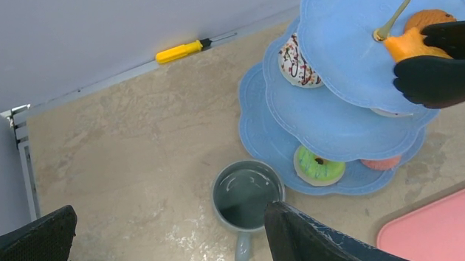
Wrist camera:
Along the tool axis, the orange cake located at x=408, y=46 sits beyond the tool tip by 10.7 centimetres.
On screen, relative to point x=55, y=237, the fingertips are higher.
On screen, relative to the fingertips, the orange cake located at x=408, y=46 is higher.
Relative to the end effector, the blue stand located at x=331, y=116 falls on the right.
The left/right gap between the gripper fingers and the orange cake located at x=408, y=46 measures 14.7 centimetres right.
